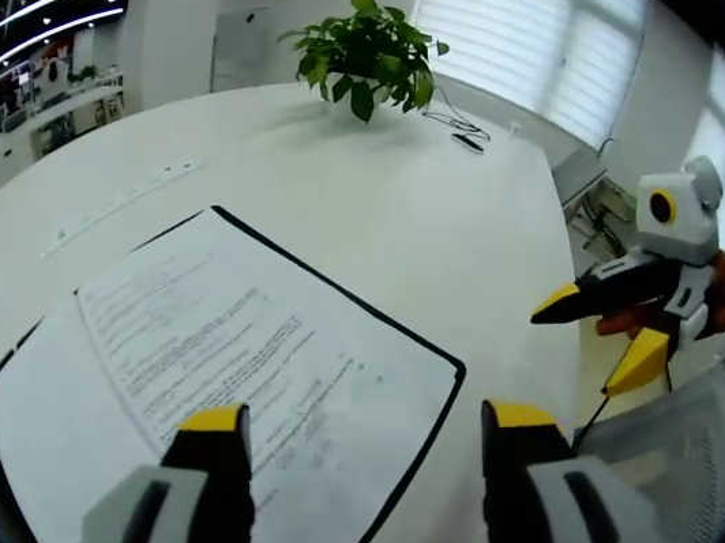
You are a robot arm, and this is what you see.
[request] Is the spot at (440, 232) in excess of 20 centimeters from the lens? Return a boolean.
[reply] True
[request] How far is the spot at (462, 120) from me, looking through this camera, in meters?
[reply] Roughly 1.123 meters.
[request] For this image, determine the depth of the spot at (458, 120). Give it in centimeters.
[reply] Around 108.3 centimeters.
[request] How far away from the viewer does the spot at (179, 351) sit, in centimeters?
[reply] 16.7 centimeters from the camera.
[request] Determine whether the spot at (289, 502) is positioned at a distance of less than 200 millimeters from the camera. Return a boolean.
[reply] True
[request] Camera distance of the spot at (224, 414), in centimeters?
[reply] About 8.7 centimeters.
